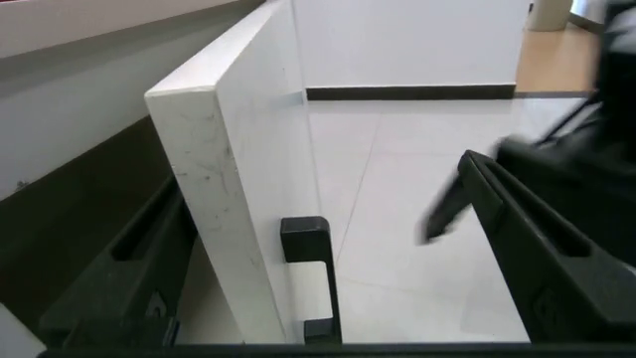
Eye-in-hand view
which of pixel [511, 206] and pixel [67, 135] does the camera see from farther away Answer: Pixel [67, 135].
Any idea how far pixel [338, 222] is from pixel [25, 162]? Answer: 93.7cm.
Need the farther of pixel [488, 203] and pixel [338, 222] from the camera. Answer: Pixel [338, 222].
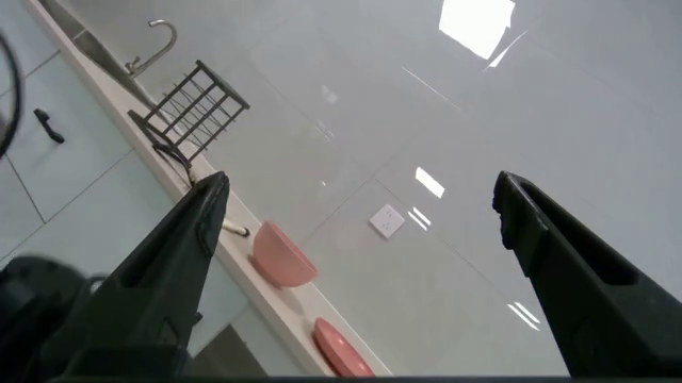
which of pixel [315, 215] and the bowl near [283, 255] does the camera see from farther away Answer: Pixel [315, 215].
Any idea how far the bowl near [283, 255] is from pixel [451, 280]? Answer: 64.0cm.
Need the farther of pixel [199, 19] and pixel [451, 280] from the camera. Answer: Pixel [199, 19].
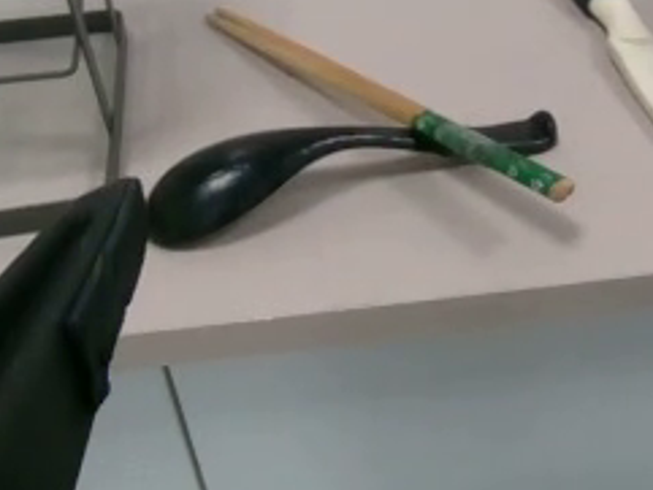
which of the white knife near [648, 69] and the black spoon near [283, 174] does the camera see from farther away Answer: The white knife.
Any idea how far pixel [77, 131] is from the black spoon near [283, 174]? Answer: 11.2cm.
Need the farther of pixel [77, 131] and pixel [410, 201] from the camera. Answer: Pixel [77, 131].
